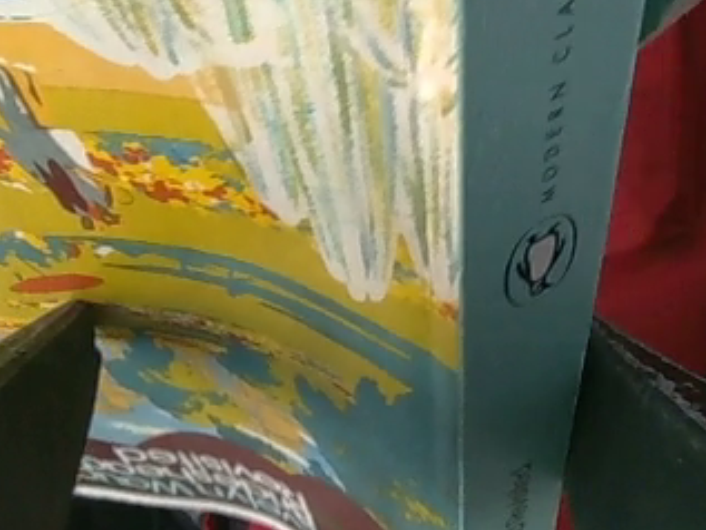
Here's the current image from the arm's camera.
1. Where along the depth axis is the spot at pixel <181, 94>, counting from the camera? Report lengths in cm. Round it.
I'd estimate 10 cm.
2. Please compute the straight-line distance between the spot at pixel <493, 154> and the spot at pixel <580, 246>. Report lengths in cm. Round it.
Around 2 cm.
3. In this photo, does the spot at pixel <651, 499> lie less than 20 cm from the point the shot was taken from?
yes
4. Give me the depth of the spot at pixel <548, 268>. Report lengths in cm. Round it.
I'd estimate 10 cm.
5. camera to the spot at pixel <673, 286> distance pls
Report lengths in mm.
It's roughly 289 mm from the lens.
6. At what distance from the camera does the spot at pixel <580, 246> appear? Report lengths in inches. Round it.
Roughly 4 in.
